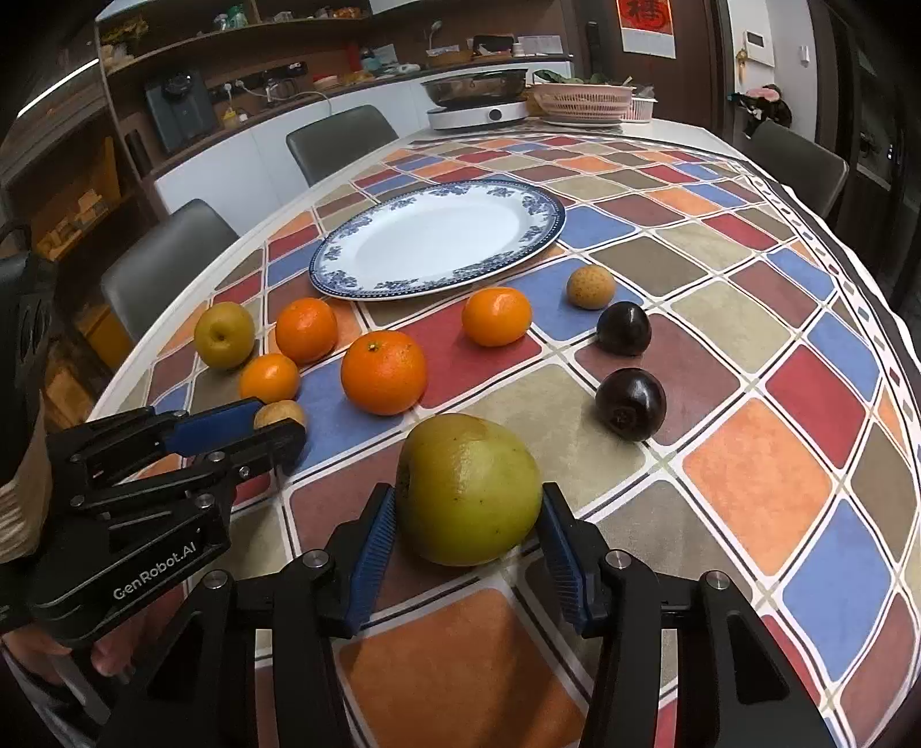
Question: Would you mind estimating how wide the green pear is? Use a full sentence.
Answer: To fit around the green pear, the fingers should spread 1.7 inches.

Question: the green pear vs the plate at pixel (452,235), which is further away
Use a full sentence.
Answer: Comparing the plate at pixel (452,235) and the green pear, the more distant object is the plate.

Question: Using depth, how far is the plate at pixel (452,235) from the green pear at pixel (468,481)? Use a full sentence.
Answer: Measured point to point, the plate at pixel (452,235) and the green pear at pixel (468,481) are 9.4 inches apart.

